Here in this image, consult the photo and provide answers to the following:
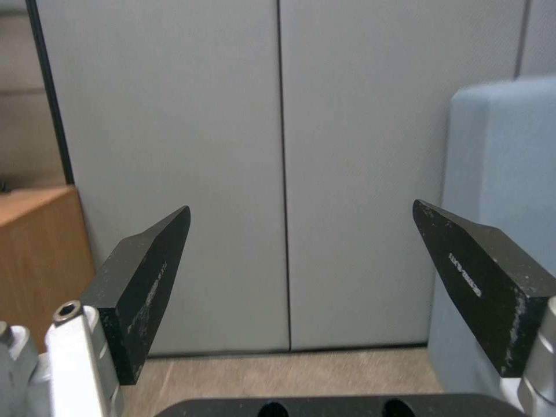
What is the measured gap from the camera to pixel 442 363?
0.678 m

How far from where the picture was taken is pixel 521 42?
527 mm

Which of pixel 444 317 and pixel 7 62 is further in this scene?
pixel 444 317

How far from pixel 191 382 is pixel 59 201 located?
1.447ft

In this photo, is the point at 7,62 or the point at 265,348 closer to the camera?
the point at 7,62

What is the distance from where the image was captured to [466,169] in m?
0.528

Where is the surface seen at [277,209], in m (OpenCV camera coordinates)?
(-0.008, 0.004, 0.615)

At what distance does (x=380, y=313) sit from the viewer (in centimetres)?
71.2

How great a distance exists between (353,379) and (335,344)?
7.6 cm

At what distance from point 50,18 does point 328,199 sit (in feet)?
1.896

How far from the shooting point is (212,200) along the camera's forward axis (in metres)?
0.605

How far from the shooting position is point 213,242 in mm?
635

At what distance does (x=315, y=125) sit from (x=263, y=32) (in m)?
0.163

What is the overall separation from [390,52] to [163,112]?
44.2 centimetres

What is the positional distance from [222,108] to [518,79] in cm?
57.9

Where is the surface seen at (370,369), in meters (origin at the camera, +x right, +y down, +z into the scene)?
(0.238, 0.323, 0.740)

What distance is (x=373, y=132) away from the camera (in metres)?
0.570

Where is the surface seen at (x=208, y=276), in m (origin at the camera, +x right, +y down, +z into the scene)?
(-0.171, 0.123, 0.662)

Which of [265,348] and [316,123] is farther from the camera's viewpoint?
[265,348]

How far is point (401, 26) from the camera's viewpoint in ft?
1.677

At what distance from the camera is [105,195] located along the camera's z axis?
593 millimetres
